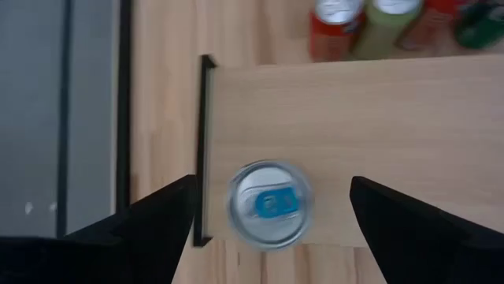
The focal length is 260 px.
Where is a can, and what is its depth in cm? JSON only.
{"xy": [336, 15], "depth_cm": 30.0}
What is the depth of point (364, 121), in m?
0.262
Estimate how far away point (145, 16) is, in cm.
47.6
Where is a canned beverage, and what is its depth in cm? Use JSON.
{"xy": [480, 28], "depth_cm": 34.4}
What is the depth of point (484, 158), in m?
0.240
